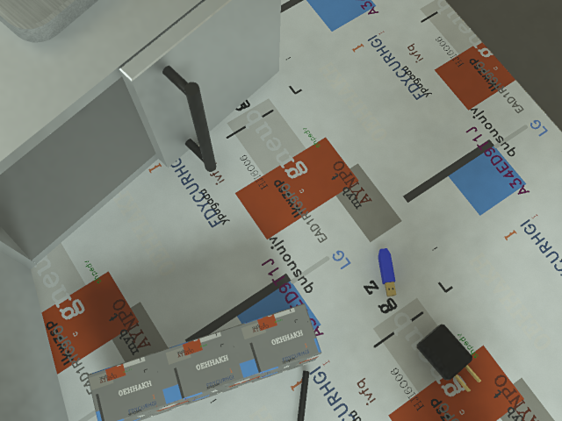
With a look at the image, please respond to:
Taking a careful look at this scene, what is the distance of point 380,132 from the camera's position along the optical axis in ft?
2.016

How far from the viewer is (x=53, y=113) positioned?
0.430 metres

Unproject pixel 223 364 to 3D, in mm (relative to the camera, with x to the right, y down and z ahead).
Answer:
(-43, 114, 457)

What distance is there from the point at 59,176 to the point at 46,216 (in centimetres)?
4.0

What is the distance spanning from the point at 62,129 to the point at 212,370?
0.290m

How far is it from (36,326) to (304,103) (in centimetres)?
32.6

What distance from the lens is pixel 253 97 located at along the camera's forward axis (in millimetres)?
624

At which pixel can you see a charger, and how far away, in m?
[446, 354], 0.529 m

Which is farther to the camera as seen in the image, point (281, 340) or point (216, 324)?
point (216, 324)

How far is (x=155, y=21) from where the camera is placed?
1.490ft

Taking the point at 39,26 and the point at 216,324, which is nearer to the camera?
the point at 39,26

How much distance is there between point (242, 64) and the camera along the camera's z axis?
1.823 ft

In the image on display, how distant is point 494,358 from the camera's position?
548mm

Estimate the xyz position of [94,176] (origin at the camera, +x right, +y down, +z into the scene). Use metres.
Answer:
(-0.175, -0.032, 0.581)

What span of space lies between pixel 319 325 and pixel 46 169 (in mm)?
294

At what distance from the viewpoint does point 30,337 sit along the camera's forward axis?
1.638 feet

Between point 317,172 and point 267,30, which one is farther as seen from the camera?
point 317,172

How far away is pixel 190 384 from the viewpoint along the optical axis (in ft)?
1.484
